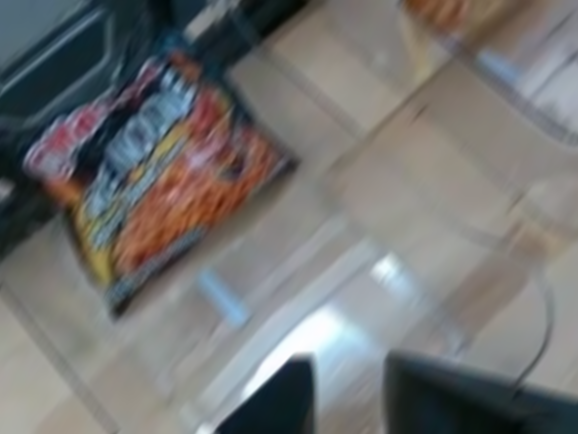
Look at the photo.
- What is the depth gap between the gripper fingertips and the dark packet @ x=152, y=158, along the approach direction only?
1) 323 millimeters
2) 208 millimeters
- 2) 208 millimeters
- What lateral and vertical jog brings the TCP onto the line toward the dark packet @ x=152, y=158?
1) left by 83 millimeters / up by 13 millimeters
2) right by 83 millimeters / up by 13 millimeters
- 1) left by 83 millimeters / up by 13 millimeters
